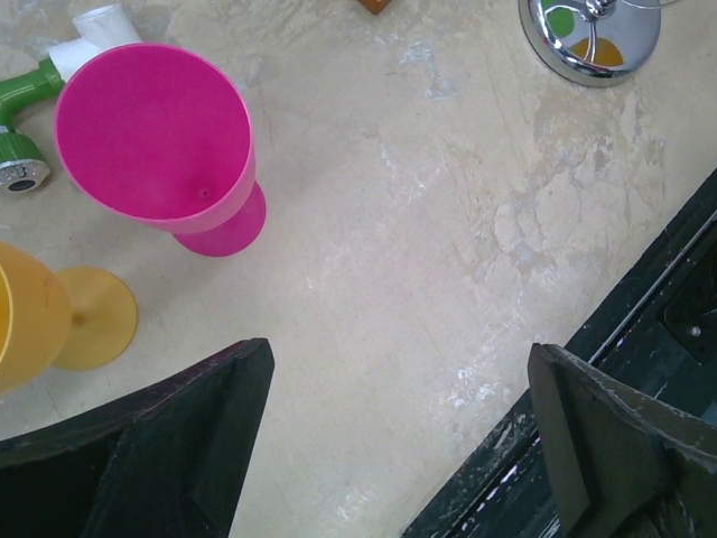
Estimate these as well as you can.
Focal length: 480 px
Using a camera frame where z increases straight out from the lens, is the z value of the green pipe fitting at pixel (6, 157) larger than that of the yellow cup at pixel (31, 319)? yes
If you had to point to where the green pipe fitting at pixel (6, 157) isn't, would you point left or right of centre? right
